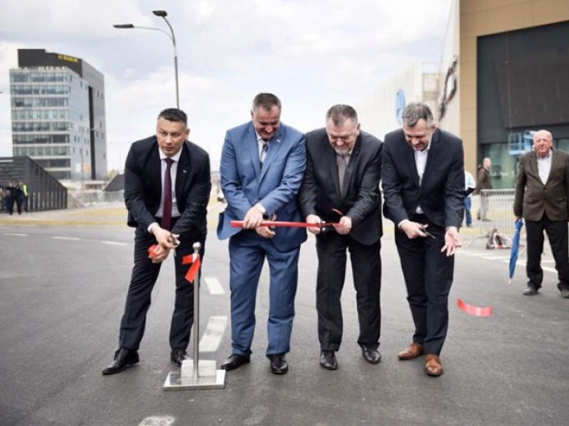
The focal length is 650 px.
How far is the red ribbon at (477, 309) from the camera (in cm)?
500.0
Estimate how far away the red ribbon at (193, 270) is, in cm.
473.8
